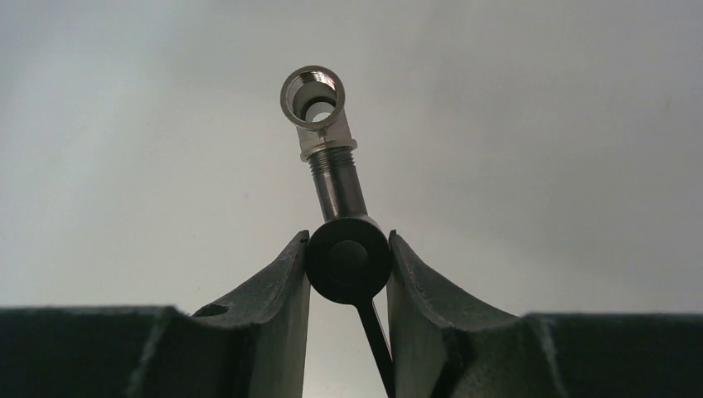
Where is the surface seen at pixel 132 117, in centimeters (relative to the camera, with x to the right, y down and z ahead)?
(-23.4, -8.6, 37.4)

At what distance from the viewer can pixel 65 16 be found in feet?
1.382

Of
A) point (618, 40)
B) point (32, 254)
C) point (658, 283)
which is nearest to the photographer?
point (658, 283)

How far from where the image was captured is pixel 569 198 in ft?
0.958

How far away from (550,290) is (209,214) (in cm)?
30.2

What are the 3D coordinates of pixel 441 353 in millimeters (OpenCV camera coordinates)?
(14, 26, 59)

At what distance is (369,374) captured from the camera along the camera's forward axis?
284 mm

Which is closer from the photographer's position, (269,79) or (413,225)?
(413,225)

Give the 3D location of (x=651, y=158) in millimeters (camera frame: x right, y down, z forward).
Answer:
(243, -33, 290)

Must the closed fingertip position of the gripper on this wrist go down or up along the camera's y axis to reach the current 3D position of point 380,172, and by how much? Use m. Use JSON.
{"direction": "up", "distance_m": 0.041}

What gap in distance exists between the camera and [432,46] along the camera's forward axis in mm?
342

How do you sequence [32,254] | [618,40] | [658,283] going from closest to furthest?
[658,283], [618,40], [32,254]

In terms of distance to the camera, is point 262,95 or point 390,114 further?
point 262,95

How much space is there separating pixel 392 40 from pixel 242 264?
0.257 m

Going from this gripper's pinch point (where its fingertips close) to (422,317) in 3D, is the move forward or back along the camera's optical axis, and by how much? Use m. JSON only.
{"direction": "back", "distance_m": 0.076}

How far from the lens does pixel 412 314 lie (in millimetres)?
86

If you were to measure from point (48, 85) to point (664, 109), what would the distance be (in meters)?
0.618

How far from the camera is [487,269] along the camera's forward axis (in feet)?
0.947

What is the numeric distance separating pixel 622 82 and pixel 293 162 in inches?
11.80

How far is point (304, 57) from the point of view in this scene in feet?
1.182

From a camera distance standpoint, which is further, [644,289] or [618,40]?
[618,40]

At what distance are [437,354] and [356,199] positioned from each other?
3.71 inches

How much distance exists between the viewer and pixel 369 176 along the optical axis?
32.1 centimetres

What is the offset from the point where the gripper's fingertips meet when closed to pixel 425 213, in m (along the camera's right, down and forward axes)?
(0.062, -0.005, 0.157)

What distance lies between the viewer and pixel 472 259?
0.292 meters

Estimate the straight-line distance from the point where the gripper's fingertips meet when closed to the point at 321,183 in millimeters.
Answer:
27

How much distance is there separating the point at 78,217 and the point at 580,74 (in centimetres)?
49.8
